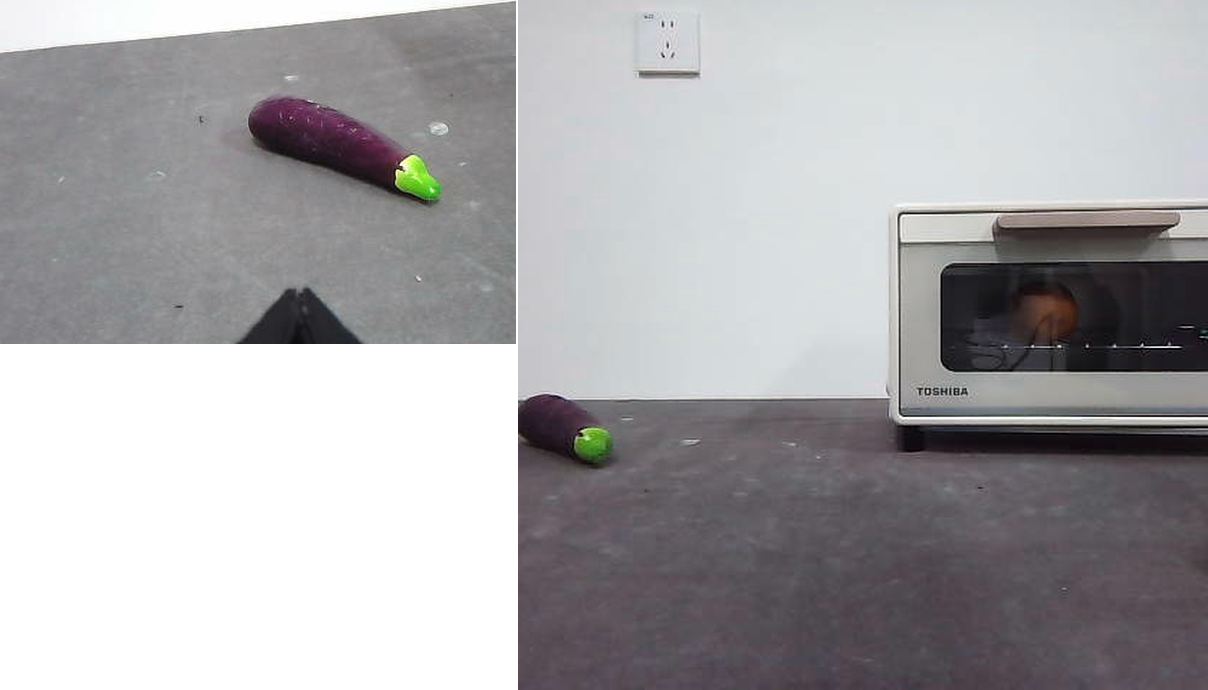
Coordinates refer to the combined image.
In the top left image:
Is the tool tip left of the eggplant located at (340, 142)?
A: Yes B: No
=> A
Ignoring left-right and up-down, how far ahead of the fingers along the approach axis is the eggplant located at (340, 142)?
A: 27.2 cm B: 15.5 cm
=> A
